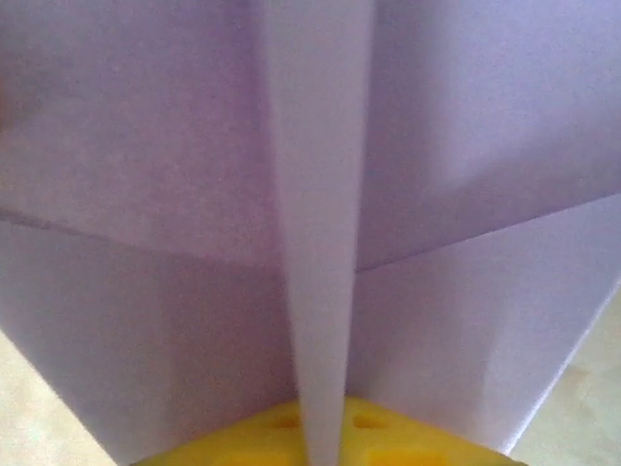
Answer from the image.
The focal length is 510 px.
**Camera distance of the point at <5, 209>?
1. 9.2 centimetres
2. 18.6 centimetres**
1

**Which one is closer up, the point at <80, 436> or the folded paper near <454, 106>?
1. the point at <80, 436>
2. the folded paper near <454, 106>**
2

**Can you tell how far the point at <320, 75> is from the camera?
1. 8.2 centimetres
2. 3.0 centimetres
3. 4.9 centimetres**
1

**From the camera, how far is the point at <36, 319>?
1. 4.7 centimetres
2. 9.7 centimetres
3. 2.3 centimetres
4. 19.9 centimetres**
2

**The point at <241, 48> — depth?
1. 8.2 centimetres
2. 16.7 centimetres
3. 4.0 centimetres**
1

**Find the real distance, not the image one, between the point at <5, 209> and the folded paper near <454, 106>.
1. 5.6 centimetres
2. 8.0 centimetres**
2

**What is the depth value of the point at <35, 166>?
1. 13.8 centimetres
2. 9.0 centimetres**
2

